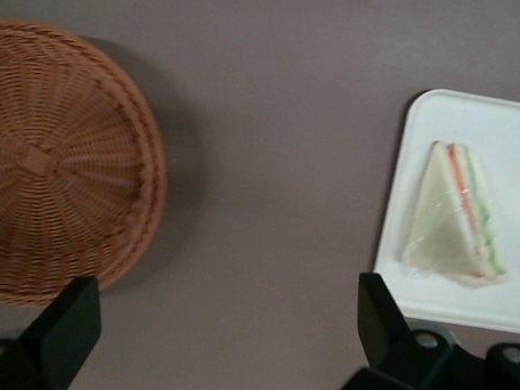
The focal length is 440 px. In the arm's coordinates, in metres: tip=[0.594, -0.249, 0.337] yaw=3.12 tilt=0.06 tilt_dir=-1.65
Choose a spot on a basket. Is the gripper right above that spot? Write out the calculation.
Basket: pixel (30, 160)
Going straight down, the gripper lands at: (275, 147)
Offset right in the picture: about -0.267 m
Offset up in the picture: about -0.010 m
Picture right, in the arm's axes = (cos(yaw), sin(yaw)) = (cos(3.12), sin(3.12)) = (-1.000, 0.022)
Picture up, in the arm's axes = (-sin(yaw), cos(yaw)) = (-0.022, -1.000)
Move = offset right * picture right + offset up * picture up = -0.267 * (-1.000, 0.022) + (-0.010) * (-0.022, -1.000) = (0.267, 0.004) m
Target = tip + move = (0.594, -0.249) + (0.267, 0.004) = (0.861, -0.245) m
Length of the move = sqrt(0.267^2 + 0.004^2) = 0.267 m
Lined up (within 0.02 m)? 0.267 >= 0.02, so no
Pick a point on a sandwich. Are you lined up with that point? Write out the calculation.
Sandwich: pixel (458, 216)
Going straight down, the gripper lands at: (275, 147)
Offset right in the picture: about 0.208 m
Offset up in the picture: about -0.082 m
Picture right, in the arm's axes = (cos(yaw), sin(yaw)) = (cos(3.12), sin(3.12)) = (-1.000, 0.022)
Picture up, in the arm's axes = (-sin(yaw), cos(yaw)) = (-0.022, -1.000)
Move = offset right * picture right + offset up * picture up = 0.208 * (-1.000, 0.022) + (-0.082) * (-0.022, -1.000) = (-0.206, 0.087) m
Target = tip + move = (0.594, -0.249) + (-0.206, 0.087) = (0.388, -0.162) m
Length of the move = sqrt((-0.206)^2 + 0.087^2) = 0.224 m
Lined up (within 0.02 m)? 0.224 >= 0.02, so no
